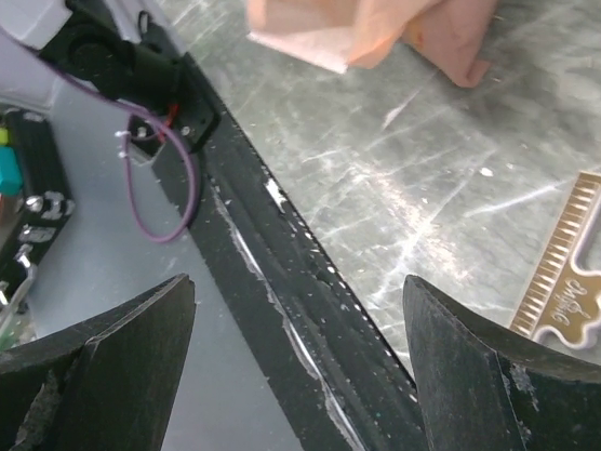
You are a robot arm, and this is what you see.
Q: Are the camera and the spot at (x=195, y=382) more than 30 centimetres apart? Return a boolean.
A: True
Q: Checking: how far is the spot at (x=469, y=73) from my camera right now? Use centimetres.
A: 29.6 centimetres.
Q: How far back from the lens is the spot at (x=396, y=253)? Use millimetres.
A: 318 millimetres.
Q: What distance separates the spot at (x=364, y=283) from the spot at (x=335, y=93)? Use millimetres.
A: 165 millimetres.
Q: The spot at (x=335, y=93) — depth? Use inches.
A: 14.5 inches.
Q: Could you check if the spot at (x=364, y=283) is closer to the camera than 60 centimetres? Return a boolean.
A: True
